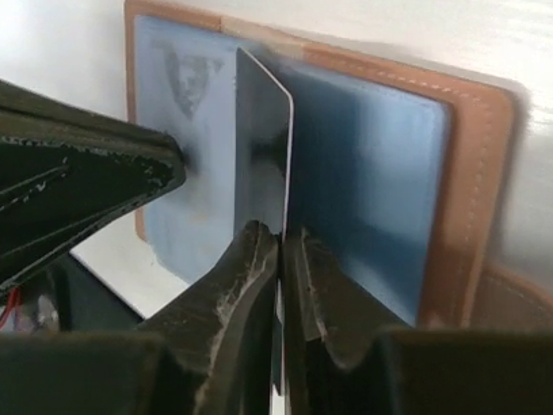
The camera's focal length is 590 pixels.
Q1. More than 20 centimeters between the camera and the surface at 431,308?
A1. No.

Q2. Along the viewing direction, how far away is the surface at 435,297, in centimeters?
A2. 15.0

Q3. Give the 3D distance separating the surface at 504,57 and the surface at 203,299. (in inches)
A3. 3.1

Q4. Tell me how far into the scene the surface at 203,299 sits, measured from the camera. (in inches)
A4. 3.7

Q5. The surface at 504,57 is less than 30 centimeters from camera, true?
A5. Yes.

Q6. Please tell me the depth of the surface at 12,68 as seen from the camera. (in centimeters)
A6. 34.8

